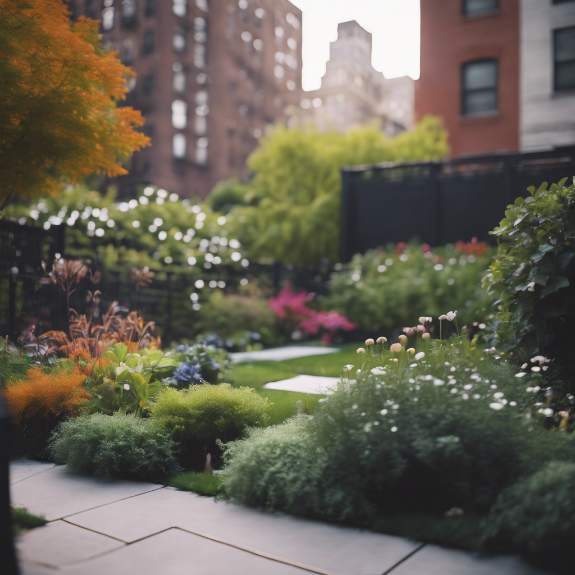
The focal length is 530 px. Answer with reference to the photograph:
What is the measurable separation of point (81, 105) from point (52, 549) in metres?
3.81

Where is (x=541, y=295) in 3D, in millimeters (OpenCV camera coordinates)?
(1722, 51, 3631)

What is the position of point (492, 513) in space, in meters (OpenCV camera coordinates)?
(0.92, 1.01, 2.40)

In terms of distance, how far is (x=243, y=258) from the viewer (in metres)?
12.6

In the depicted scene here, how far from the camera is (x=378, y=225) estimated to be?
43.1 feet

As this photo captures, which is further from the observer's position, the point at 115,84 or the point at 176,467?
the point at 115,84

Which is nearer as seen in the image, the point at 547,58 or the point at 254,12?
the point at 547,58

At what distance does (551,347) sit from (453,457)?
1690 millimetres

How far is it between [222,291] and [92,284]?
4.54 metres

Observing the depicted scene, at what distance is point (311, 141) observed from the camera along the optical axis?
1559 centimetres

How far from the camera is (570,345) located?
12.4ft

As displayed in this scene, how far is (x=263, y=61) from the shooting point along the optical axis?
147ft

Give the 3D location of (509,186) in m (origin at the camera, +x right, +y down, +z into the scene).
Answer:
(4.72, -2.16, 11.39)

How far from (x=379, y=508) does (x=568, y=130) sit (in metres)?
15.0

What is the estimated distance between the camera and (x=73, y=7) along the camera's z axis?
6.39 metres

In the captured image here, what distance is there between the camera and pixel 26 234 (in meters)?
6.11

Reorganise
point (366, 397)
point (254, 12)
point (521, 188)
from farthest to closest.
1. point (254, 12)
2. point (521, 188)
3. point (366, 397)

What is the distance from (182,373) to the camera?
15.5 ft

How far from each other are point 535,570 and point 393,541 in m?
0.59

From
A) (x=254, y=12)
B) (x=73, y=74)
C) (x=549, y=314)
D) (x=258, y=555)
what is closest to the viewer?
(x=258, y=555)

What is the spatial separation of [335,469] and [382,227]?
35.2 feet

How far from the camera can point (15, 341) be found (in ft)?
17.7
